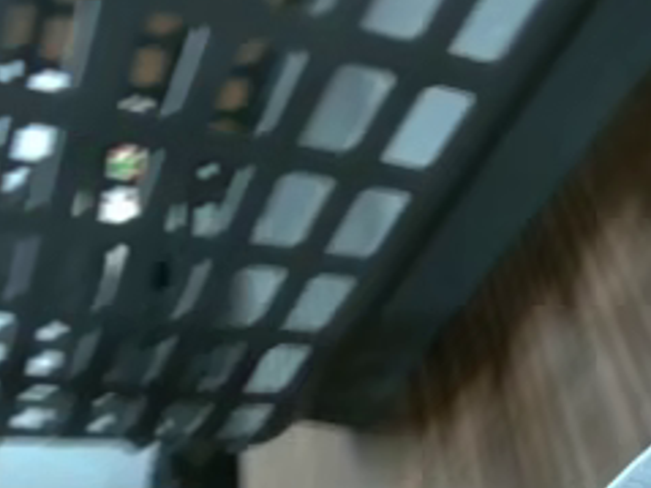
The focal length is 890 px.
**From this vantage point, how far off is point column 271, row 192? Answer in inches. Leave out the unit.**
9.3

**Which is more close to camera, point column 344, row 347 or point column 309, row 134?**
point column 309, row 134

**In this picture, how far from the camera is point column 505, row 134? Answer in inches. Leave out the unit.**
9.4

**Point column 557, row 366 further away than point column 429, row 353? True or false?**
False.

